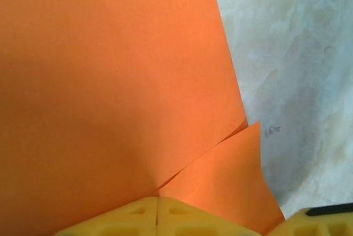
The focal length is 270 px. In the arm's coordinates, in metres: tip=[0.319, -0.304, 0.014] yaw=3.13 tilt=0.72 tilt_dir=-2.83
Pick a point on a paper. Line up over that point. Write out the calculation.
Paper: pixel (78, 83)
Where the gripper would land: (156, 209)
Gap right in the image ≈ -0.026 m
Gap up in the image ≈ 0.047 m
Image right, in the arm's axes = (cos(yaw), sin(yaw)) = (cos(3.13), sin(3.13)) = (-1.000, 0.012)
Image up, in the arm's axes = (-sin(yaw), cos(yaw)) = (-0.012, -1.000)
Move = gap right × image right + gap up × image up = -0.026 × (-1.000, 0.012) + 0.047 × (-0.012, -1.000) = (0.025, -0.047) m
Target = tip + move = (0.319, -0.304) + (0.025, -0.047) = (0.344, -0.351) m
Distance to move = √(0.025² + (-0.047)²) = 0.053 m
Lined up before the move (within 0.02 m)? 0.053 ≥ 0.02, so no
